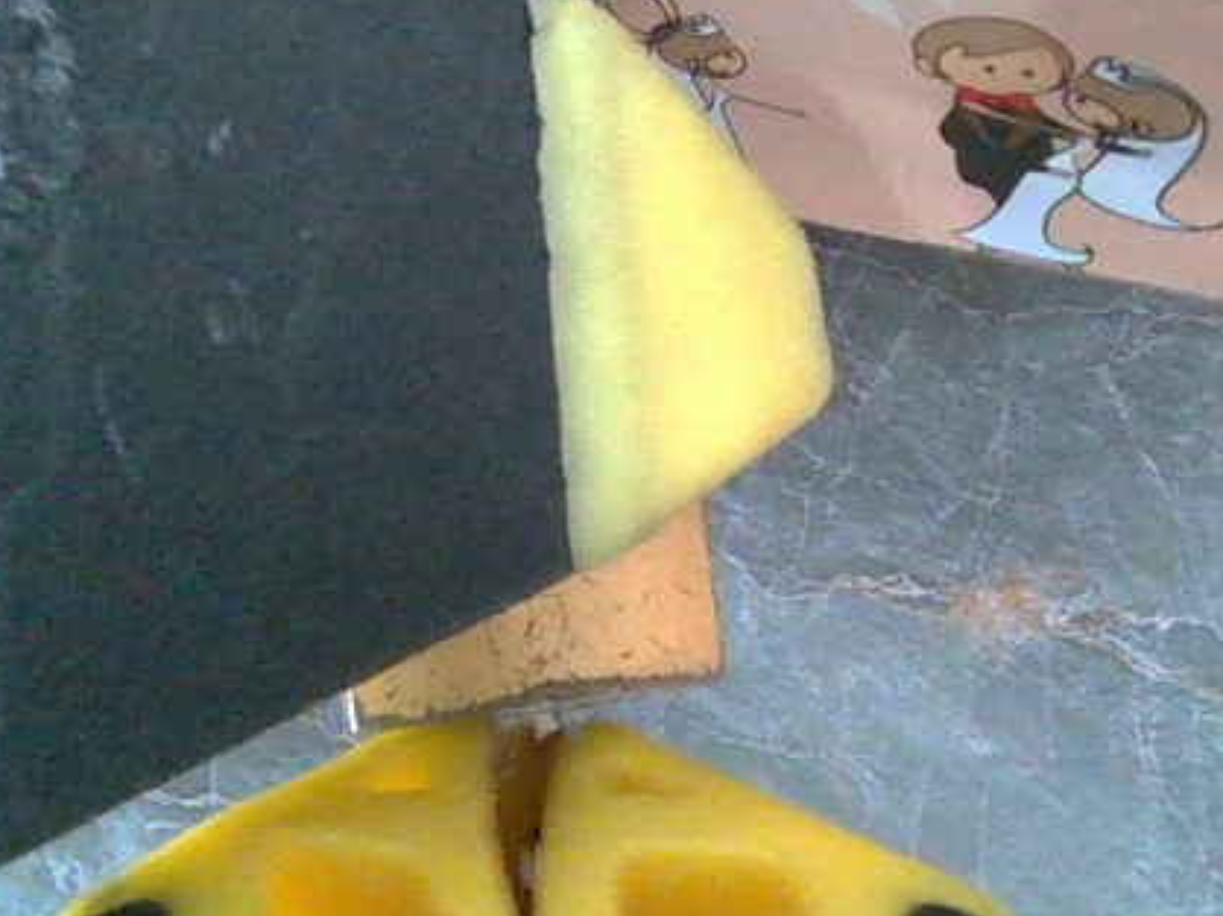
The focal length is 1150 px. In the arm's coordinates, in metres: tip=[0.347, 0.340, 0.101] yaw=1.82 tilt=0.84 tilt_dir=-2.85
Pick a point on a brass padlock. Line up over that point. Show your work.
Brass padlock: pixel (566, 618)
Where the gripper would land: (565, 793)
Offset right in the picture ~ 0.003 m
Offset up in the picture ~ 0.011 m
Picture right, in the arm's axes = (cos(yaw), sin(yaw)) = (cos(1.82), sin(1.82)) = (-0.247, 0.969)
Picture up, in the arm's axes = (-sin(yaw), cos(yaw)) = (-0.969, -0.247)
Move = offset right * picture right + offset up * picture up = 0.003 * (-0.247, 0.969) + 0.011 * (-0.969, -0.247) = (-0.011, 0.000) m
Target = tip + move = (0.347, 0.340) + (-0.011, 0.000) = (0.336, 0.340) m
Distance to move = sqrt((-0.011)**2 + 0.000**2) = 0.011 m
Lined up already (within 0.02 m)? 0.011 < 0.02, so yes
